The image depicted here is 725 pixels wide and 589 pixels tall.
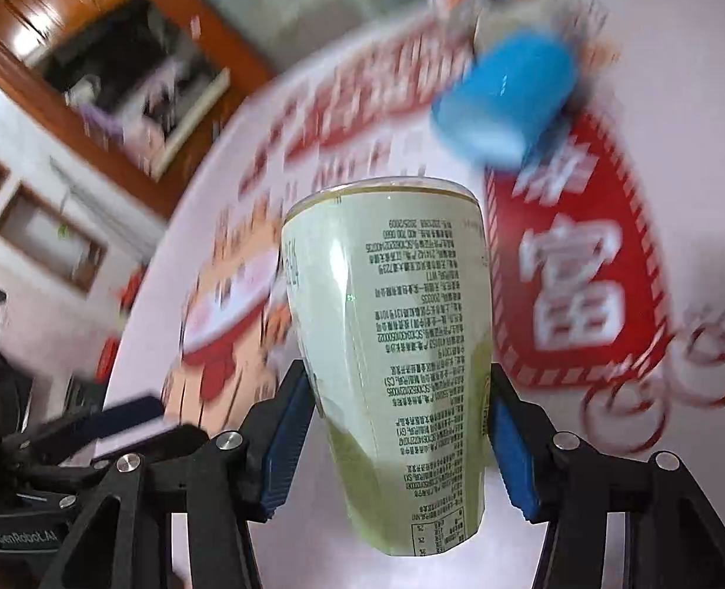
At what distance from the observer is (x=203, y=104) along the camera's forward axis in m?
1.507

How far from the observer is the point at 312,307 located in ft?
0.270

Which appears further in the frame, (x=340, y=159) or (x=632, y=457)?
(x=340, y=159)

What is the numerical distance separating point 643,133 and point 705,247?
91 millimetres

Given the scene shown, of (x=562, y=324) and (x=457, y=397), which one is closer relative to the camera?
(x=457, y=397)

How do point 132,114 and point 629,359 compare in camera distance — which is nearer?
point 629,359

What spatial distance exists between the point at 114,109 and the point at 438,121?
2.253 m

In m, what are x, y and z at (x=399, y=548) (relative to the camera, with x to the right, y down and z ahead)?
(0.008, 0.070, 0.080)

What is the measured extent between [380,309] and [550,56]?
20.7 cm

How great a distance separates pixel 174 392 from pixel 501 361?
0.326 m

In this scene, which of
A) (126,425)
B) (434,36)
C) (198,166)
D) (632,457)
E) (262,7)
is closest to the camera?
(632,457)

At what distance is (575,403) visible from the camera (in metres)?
0.131

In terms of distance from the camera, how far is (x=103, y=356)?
130.6 cm

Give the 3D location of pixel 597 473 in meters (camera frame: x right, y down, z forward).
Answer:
(0.049, 0.039, 0.058)

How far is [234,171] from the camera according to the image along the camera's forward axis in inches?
21.01

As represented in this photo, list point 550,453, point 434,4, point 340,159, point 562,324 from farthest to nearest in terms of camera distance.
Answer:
point 434,4, point 340,159, point 562,324, point 550,453

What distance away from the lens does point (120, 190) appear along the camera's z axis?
3.893ft

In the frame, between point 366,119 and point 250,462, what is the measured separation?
0.364 metres

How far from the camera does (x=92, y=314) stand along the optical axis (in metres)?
1.356

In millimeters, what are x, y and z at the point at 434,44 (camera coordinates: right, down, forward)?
(83, -314, 369)

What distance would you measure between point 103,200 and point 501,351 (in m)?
1.683

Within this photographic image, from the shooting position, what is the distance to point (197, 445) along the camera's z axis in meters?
0.122

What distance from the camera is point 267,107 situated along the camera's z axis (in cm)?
63.8
